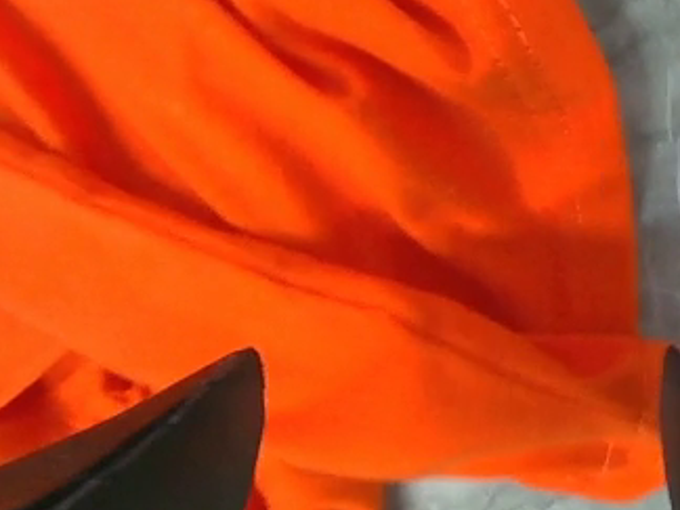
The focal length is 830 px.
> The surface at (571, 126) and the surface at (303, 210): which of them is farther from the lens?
Probably the surface at (303, 210).
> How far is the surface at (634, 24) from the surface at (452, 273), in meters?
Roughly 0.066 metres.
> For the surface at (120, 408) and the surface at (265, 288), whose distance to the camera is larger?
That's the surface at (120, 408).
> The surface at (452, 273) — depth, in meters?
Somewhere near 0.183 metres.
